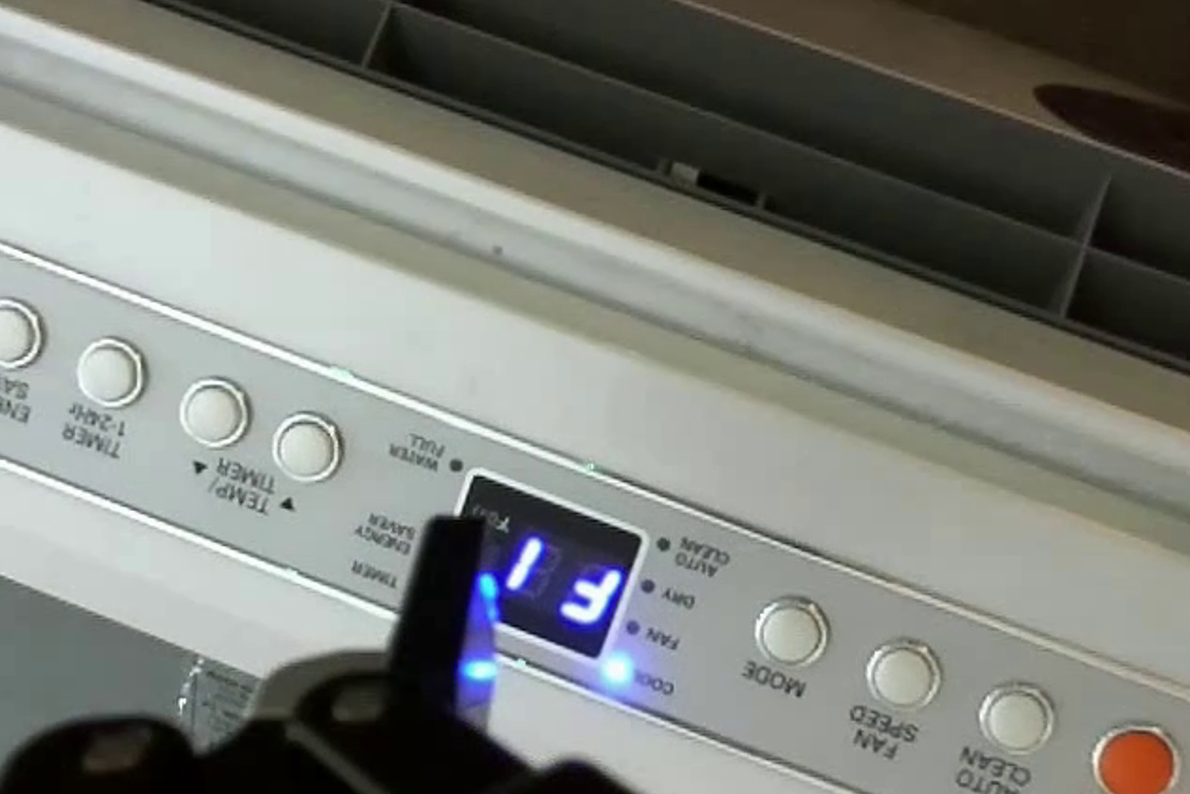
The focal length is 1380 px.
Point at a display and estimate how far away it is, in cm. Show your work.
Position in the image: (549, 579)
Edges: (512, 630), (560, 505)
Apparent size = sqrt((560 - 512)^2 + (630 - 505)^2) = 134 px
Physical size: about 3.0 cm
Depth = focal length * physical size / apparent size = 1380 * 3.0 / 134 = 30.9 cm
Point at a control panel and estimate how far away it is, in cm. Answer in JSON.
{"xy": [716, 656], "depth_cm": 30.3}
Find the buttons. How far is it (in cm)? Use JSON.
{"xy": [793, 631], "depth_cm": 29.9}
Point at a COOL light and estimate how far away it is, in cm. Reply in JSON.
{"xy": [618, 667], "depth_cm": 30.6}
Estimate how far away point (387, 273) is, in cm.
30.3
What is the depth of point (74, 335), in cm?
31.3
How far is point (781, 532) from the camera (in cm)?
29.8
